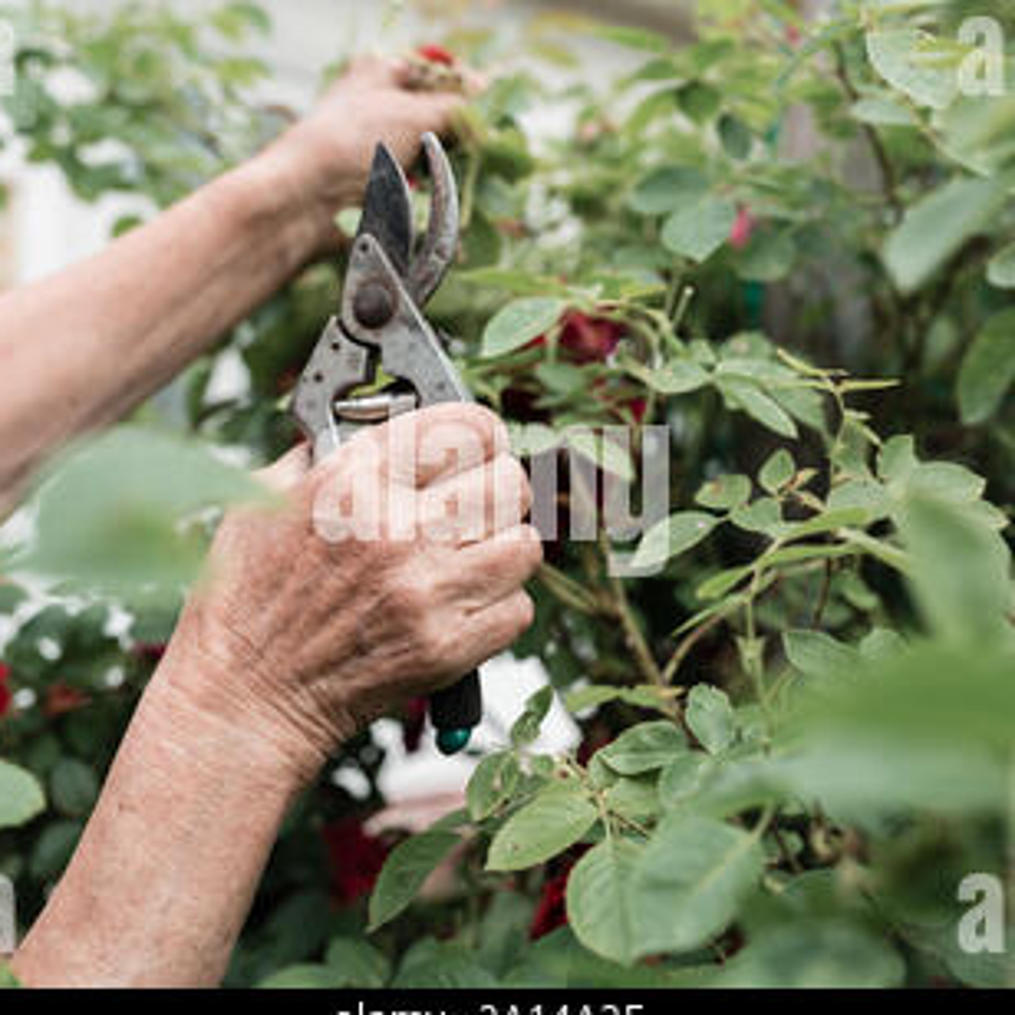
**Not the length, the width: how wide is the pruning shears @ 390,350 (mm)? A rough figure will do.**
51 mm wide.

**Tell me the actual length of the pruning shears @ 390,350. Report lengths in mm. A rough figure will do.**
I'd guess 235 mm.

**Where along the depth axis is the pruning shears @ 390,350, counting from the camera (mm)? A rough figure will do.**
573 mm from the camera.

